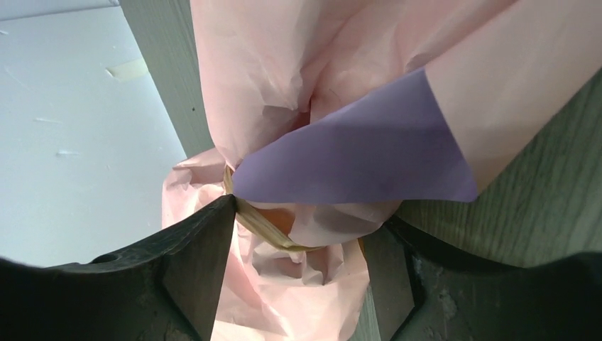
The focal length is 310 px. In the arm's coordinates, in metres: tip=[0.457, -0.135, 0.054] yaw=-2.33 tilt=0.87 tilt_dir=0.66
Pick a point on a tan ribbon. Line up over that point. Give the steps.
Tan ribbon: at (249, 217)
Where the gripper would land: (296, 206)
Offset right in the picture ~ -0.003 m
Offset up in the picture ~ 0.008 m, after correcting for the viewing angle (in raw pixels, the point is below the landing spot)
Picture right, in the arm's axes = (cos(yaw), sin(yaw)) = (cos(-2.33), sin(-2.33)) = (-0.688, -0.725)
Picture up, in the arm's axes = (-sin(yaw), cos(yaw)) = (0.725, -0.688)
Move = offset right * picture right + offset up * picture up = -0.003 * (-0.688, -0.725) + 0.008 * (0.725, -0.688) = (0.008, -0.003) m
Goal = tip + move = (0.457, -0.135) + (0.008, -0.003) = (0.465, -0.138) m
Distance to move = sqrt(0.008**2 + (-0.003)**2) = 0.009 m
Lined up before the move (within 0.02 m)? 0.009 < 0.02, so yes
